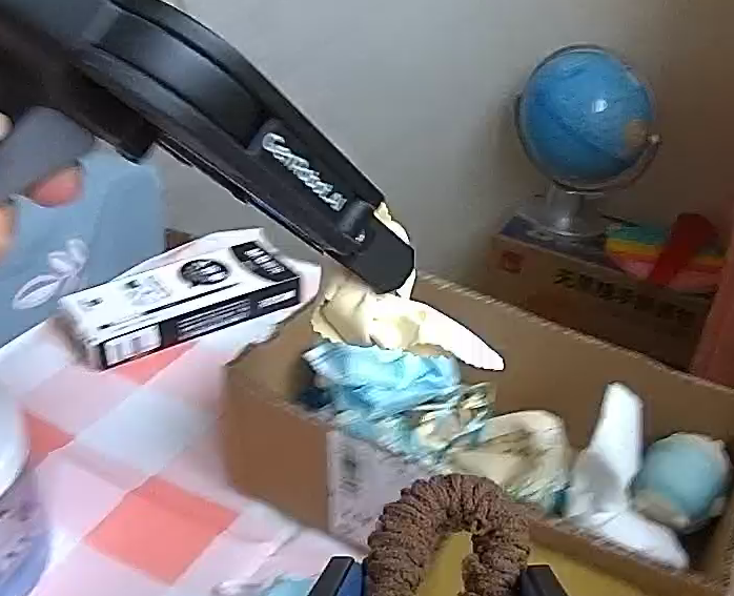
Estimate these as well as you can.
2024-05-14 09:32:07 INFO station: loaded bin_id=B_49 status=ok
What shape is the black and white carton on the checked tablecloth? It is a long, rectangular block shape.
Need depth of the surface at (x=510, y=483) from the camera. I need it in millimetres. 329
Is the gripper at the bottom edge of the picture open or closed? Open, with its jaws apart
How much distance separates the camera from the cardboard box at (x=722, y=573)? I need it in millimetres. 259
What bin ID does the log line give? B_49
For this image, determine the depth of the surface at (x=663, y=505). I need it in millimetres. 330
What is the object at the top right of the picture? A blue desk globe
